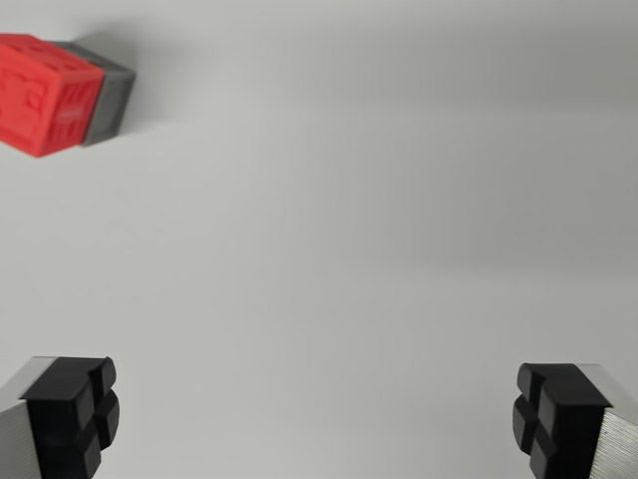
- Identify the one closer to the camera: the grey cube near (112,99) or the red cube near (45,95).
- the red cube
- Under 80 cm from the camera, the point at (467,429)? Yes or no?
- yes
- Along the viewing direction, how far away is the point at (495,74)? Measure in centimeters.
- 37.8 cm
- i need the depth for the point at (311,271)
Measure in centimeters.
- 43.3 cm
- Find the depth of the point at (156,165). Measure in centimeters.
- 40.9 cm
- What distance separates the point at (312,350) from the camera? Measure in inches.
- 18.0 in
